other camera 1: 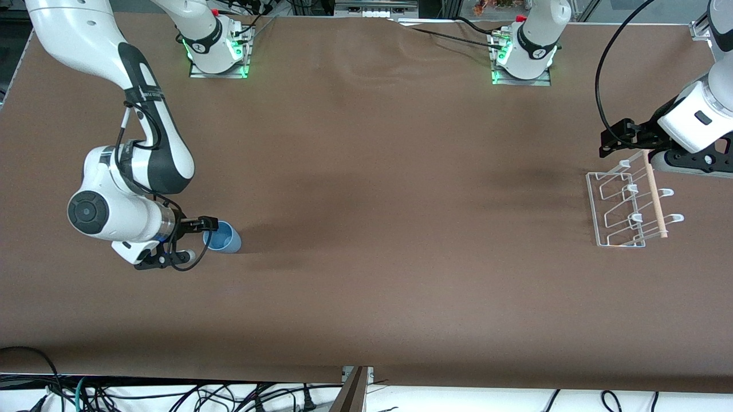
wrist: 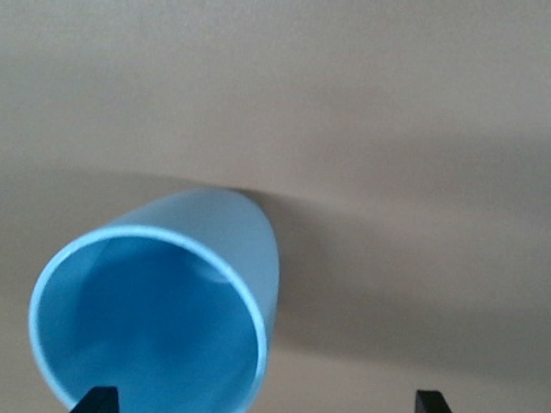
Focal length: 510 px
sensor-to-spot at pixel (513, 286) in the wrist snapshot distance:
9.6 in
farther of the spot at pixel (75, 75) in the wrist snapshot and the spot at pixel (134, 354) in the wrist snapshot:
The spot at pixel (75, 75) in the wrist snapshot
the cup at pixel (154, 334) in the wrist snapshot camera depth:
8.7 in
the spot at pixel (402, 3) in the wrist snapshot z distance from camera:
8.6 in
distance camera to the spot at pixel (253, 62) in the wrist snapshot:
9.2 in
